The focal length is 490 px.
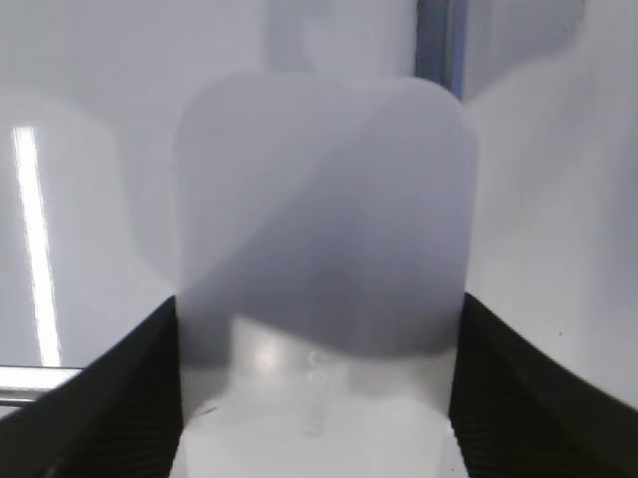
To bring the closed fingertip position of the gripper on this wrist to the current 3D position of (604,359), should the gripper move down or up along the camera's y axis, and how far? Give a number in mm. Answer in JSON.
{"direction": "down", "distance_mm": 36}

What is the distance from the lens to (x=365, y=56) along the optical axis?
187 millimetres

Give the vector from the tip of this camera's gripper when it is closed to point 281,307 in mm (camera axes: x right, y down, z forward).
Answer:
(-9, -4, 0)

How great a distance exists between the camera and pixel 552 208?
0.670 feet

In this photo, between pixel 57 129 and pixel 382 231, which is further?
pixel 57 129

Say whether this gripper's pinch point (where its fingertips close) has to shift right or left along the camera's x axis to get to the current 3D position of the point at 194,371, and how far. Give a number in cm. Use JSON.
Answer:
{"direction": "left", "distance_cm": 2.8}

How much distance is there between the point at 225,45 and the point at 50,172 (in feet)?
0.298

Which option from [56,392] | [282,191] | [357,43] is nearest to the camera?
[56,392]

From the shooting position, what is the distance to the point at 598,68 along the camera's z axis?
0.191m

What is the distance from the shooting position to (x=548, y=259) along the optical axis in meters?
0.209

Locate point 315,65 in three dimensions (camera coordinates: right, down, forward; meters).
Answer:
(-0.002, -0.060, 0.190)

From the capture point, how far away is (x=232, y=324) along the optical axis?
0.399ft

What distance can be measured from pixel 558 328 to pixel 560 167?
0.232 ft

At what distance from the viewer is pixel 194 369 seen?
0.372 feet

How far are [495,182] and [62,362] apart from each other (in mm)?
205

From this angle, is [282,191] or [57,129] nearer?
[282,191]

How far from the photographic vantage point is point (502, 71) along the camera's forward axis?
0.193 meters

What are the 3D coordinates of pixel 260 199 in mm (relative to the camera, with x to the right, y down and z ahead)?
(-15, -5, 118)

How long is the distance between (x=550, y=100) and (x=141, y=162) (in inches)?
6.57

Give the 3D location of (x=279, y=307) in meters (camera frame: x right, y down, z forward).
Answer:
(-0.010, 0.022, 0.122)

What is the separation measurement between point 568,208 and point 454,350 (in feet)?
0.409

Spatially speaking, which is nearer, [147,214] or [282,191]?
[282,191]

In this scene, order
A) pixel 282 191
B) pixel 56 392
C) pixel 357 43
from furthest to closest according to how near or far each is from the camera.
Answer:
pixel 357 43, pixel 282 191, pixel 56 392

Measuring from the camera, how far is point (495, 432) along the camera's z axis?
3.49 inches

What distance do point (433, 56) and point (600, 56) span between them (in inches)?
2.60

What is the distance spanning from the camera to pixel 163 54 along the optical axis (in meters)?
0.193

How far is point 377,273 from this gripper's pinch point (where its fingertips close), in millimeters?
20
